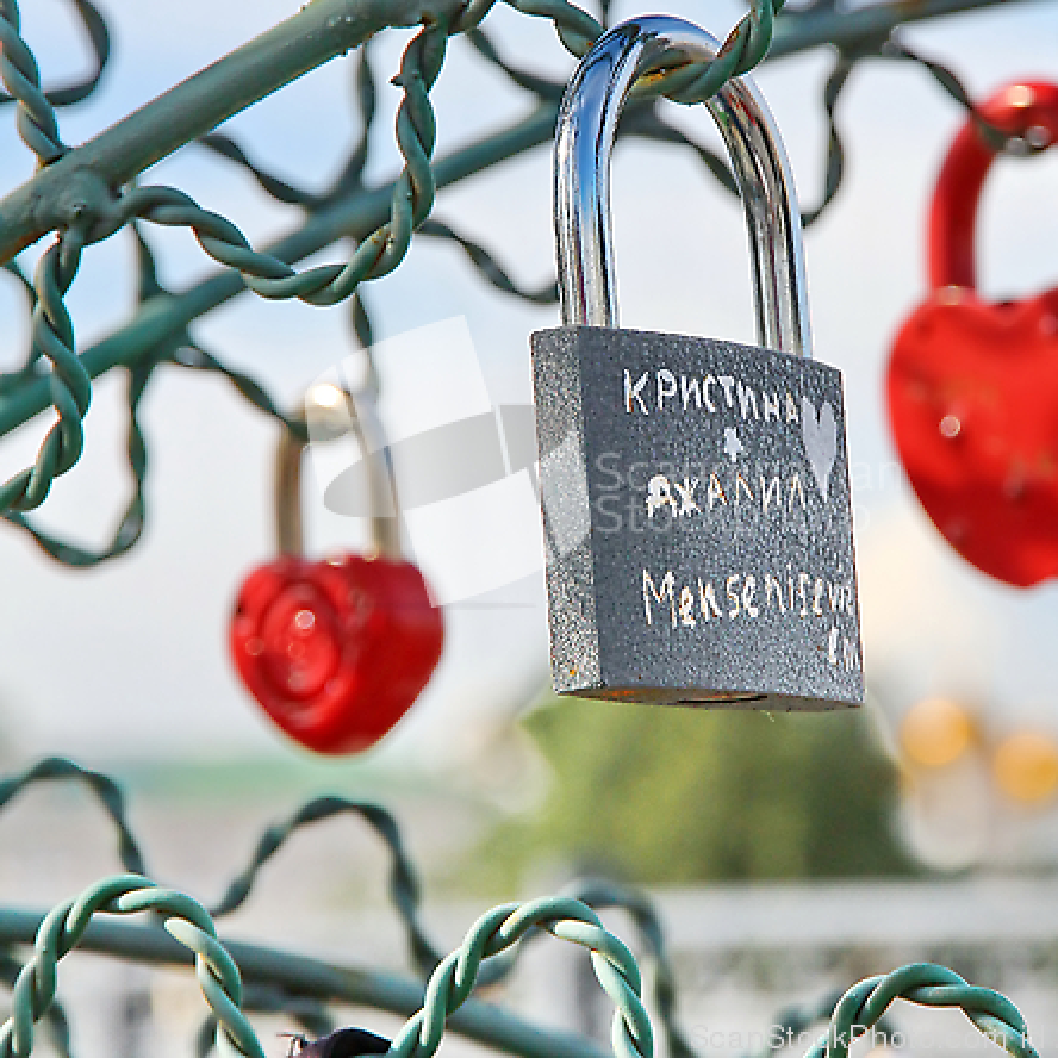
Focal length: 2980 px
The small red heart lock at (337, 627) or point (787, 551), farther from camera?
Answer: small red heart lock at (337, 627)
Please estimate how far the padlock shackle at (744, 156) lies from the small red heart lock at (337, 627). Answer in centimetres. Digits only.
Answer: 20.3
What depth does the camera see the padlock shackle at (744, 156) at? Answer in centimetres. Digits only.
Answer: 40.7
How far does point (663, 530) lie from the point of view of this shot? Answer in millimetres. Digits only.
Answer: 372
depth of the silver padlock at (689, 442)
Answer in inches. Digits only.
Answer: 14.9
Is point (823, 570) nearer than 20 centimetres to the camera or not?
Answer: nope
